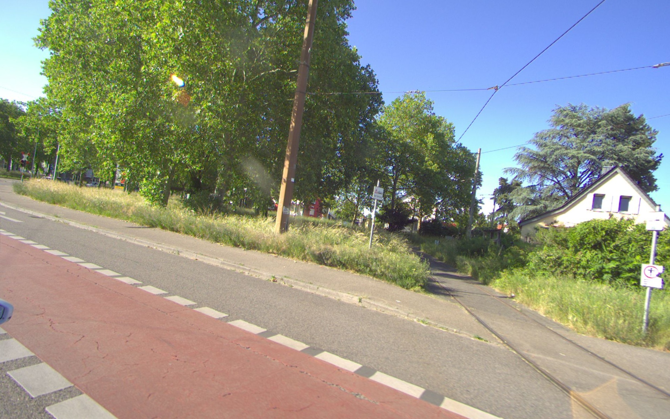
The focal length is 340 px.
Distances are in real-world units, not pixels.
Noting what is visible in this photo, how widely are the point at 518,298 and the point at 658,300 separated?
302cm

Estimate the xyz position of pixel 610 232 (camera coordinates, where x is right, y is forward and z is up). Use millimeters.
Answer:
(8667, 10878, -407)

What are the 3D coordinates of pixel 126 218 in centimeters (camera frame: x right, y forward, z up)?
(-944, 1550, 2)

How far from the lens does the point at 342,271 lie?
31.2ft

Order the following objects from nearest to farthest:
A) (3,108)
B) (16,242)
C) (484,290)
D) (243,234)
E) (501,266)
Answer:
(16,242) → (484,290) → (243,234) → (501,266) → (3,108)

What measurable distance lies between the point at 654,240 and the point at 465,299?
658 centimetres

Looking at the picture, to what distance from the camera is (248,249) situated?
11.4 metres

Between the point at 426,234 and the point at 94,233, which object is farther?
the point at 426,234

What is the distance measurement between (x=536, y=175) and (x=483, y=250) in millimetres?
30789

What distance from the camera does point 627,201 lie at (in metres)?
29.6

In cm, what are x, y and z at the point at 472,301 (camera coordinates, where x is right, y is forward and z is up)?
(351, 888, -204)

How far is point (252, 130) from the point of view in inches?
628

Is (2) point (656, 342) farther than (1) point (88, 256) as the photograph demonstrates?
No

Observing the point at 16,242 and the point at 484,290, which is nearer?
the point at 16,242

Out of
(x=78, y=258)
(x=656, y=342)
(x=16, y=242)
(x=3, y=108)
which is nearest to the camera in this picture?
(x=656, y=342)

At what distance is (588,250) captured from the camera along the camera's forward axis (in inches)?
446

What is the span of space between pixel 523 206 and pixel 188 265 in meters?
38.1

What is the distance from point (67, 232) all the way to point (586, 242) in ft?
55.3

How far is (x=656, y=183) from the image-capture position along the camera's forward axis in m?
39.7

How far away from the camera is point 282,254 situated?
426 inches

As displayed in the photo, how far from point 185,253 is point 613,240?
13021mm

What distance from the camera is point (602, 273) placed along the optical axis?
1097cm

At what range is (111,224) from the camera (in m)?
14.0
